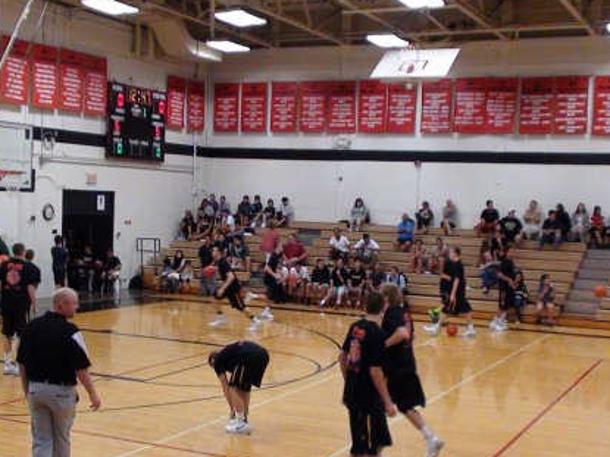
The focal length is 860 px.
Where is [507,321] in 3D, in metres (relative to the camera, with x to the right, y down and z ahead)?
(4.97, 2.27, 21.05)

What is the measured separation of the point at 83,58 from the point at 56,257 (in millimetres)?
6011

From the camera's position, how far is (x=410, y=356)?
27.7ft

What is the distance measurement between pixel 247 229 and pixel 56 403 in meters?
20.0

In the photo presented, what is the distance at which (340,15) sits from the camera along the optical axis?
1050 inches

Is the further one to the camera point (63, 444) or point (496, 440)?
point (496, 440)

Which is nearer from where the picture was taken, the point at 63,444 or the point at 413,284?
the point at 63,444

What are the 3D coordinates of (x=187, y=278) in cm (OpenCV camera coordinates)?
(-342, 145, 2507)

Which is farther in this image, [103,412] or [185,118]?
[185,118]

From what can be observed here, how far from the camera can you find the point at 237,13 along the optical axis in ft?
70.0

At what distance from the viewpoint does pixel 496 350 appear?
16.4 meters

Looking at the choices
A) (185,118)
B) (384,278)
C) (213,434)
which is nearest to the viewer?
(213,434)

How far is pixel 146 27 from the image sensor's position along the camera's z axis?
2635cm

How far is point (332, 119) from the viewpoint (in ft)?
90.3

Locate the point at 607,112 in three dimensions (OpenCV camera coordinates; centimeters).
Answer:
(846, -324, 2412)

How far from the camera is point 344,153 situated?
27.4m

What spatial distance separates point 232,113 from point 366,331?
73.4ft

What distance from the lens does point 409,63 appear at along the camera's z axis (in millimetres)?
19933

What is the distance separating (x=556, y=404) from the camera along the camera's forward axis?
37.5 ft

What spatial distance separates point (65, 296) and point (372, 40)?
1654cm

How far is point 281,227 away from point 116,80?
6655 mm

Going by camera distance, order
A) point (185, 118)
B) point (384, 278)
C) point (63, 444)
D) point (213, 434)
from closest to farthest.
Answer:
1. point (63, 444)
2. point (213, 434)
3. point (384, 278)
4. point (185, 118)

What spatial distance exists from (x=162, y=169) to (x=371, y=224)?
6833 millimetres
